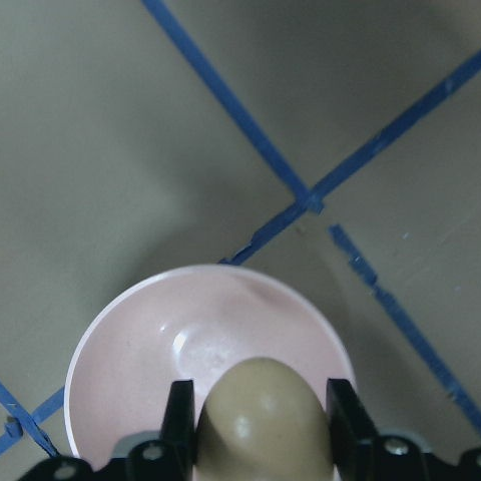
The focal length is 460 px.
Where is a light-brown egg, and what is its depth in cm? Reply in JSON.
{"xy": [264, 431], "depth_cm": 13.3}
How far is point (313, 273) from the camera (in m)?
0.312
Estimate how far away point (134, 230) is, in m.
0.313
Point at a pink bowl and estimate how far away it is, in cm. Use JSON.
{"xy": [187, 323], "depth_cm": 30.3}
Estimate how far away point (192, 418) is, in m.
0.144
